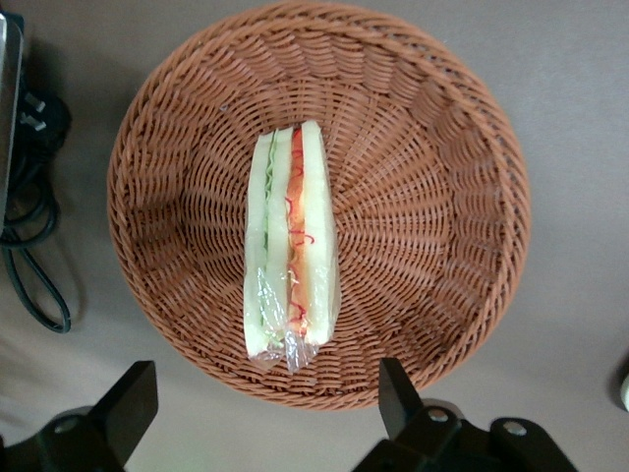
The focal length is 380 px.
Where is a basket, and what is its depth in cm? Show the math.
Pixel: (442, 197)
Edge pixels: (122, 268), (517, 142)
Apparent span = sqrt((517 - 122)^2 + (268 - 142)^2) = 415 px
Actual span ≈ 28.6 cm
Distance from the camera = focal length * actual span / apparent span = 380 * 28.6 / 415 = 26.2 cm
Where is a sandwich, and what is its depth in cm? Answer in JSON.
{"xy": [292, 260], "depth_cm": 22.0}
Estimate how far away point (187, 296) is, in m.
0.323
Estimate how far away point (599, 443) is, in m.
0.356
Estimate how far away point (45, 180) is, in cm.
33.1
